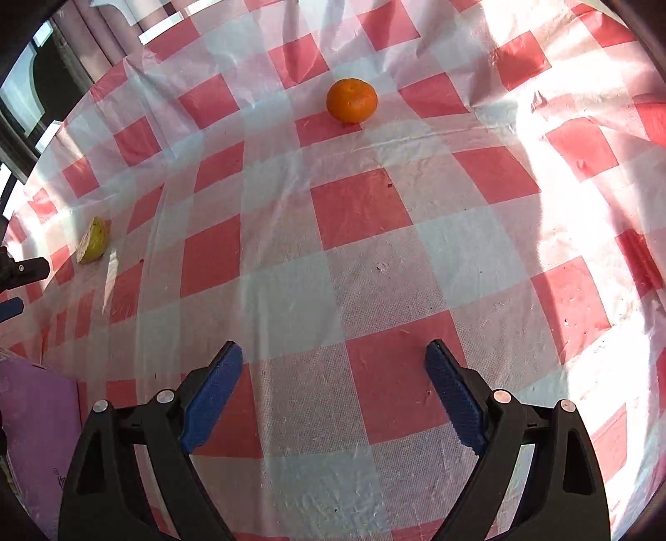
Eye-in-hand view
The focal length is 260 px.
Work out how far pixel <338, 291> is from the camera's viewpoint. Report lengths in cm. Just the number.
14.2
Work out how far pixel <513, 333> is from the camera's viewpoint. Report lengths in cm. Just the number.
11.0
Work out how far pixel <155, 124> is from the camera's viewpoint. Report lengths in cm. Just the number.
20.9
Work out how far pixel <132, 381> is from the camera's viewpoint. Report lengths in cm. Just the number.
14.7
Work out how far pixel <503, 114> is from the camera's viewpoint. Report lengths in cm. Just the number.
16.6
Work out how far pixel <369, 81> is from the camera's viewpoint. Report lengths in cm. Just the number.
21.6
